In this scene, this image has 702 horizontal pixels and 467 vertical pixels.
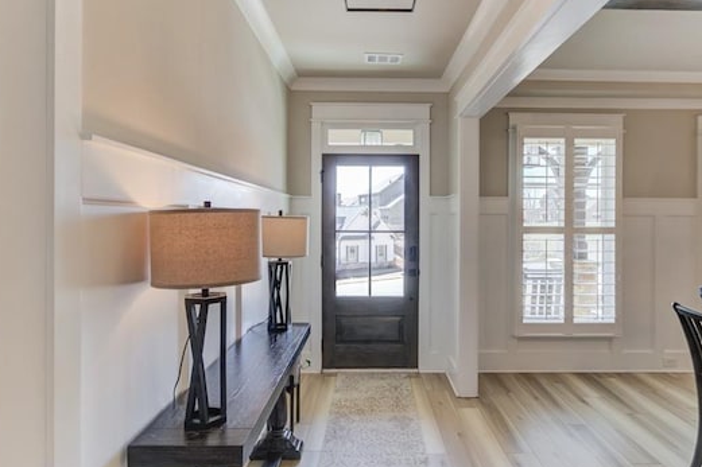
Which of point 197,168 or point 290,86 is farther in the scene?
point 290,86

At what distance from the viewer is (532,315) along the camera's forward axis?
14.3 ft

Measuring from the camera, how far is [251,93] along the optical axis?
3.04 metres

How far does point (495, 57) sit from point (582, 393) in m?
2.97

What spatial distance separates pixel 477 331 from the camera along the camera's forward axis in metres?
4.00

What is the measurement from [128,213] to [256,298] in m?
1.72

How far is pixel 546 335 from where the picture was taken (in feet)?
14.3

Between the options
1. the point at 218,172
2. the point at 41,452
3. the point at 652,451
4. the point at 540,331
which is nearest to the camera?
the point at 41,452

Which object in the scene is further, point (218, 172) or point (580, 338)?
point (580, 338)

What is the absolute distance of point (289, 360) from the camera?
2.32 metres

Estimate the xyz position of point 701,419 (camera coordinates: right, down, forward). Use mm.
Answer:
(2066, 1095, 2577)

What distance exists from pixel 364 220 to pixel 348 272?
55cm

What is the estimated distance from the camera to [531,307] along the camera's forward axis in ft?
14.3

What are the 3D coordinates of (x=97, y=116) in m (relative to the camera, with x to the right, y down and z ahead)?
(-0.70, -0.33, 1.30)

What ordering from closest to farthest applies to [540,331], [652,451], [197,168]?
[197,168] → [652,451] → [540,331]

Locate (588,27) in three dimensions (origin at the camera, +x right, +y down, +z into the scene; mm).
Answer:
(1708, -1485, 3126)

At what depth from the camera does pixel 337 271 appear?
4.58 meters

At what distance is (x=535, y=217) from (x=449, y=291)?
3.65 feet

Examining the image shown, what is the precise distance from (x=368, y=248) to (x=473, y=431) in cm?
196

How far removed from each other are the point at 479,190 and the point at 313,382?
2360 millimetres

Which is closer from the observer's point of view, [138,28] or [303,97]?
[138,28]

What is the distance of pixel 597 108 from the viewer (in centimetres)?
432

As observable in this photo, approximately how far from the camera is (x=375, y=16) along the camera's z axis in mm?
3013
